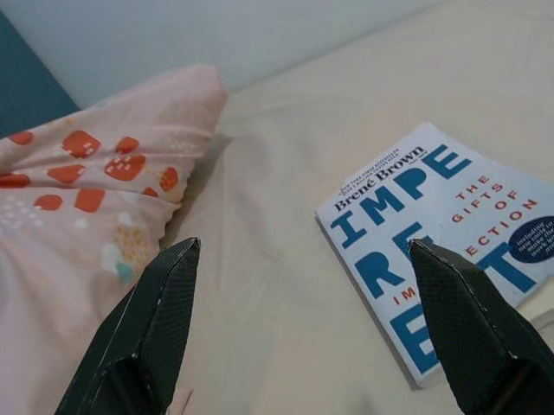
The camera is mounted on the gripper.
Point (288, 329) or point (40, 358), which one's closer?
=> point (40, 358)
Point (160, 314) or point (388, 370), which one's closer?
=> point (160, 314)
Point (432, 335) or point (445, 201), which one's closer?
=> point (432, 335)
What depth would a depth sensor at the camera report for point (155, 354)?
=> 72mm
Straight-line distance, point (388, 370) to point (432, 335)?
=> 151mm
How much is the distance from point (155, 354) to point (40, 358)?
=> 210mm
